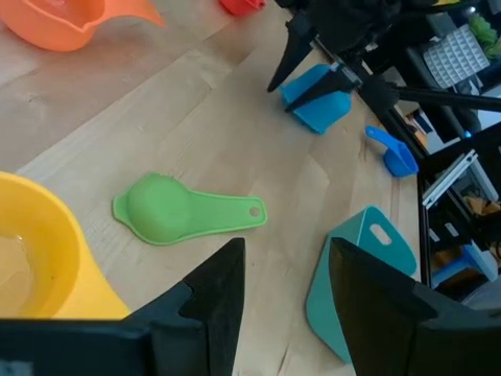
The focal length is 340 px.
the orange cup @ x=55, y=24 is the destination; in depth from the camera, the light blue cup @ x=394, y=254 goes closer
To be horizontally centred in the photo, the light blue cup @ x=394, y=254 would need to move left.
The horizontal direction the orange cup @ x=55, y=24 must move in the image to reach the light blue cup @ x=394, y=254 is right.
